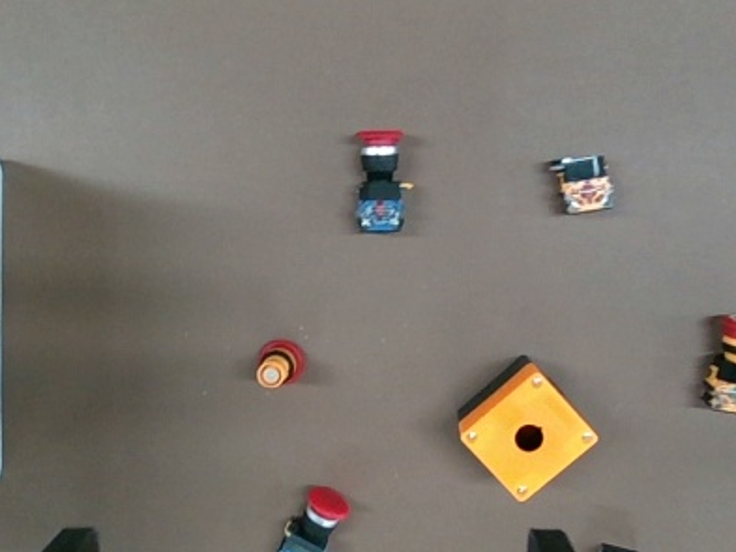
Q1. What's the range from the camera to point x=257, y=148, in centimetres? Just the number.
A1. 59.6

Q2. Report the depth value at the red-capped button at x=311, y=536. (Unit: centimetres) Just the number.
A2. 60.8

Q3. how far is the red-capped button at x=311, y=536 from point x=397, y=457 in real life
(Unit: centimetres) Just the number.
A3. 9.9

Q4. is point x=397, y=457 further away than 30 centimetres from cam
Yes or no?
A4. yes

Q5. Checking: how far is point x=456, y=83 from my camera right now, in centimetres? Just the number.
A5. 58.0

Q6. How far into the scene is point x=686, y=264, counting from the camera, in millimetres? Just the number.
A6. 583

